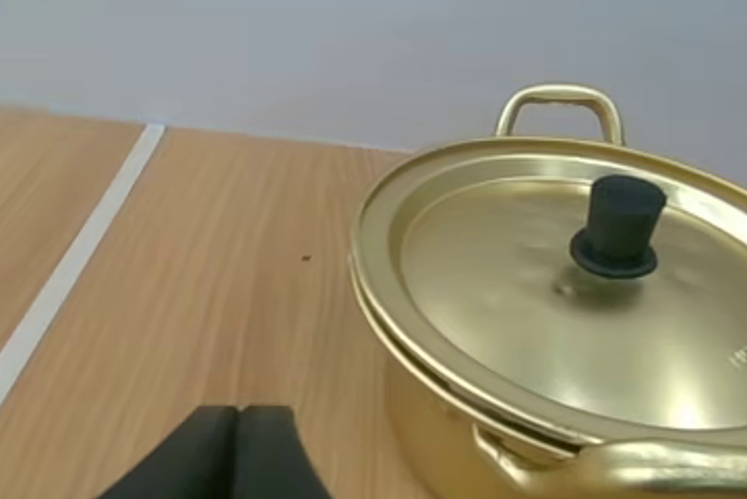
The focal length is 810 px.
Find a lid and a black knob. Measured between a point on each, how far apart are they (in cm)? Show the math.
Lid: at (601, 292), depth: about 24.9 cm
Black knob: at (611, 249), depth: about 25.5 cm
Offset across the image: about 1.4 cm
Depth offset = 25.5 - 24.9 = 0.6 cm
Straight-line distance = sqrt(offset across the image^2 + depth offset^2) = sqrt(1.4^2 + 0.6^2) = 1.5 cm
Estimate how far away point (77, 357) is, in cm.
32.0
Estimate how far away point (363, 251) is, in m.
0.263
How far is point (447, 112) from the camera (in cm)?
46.1
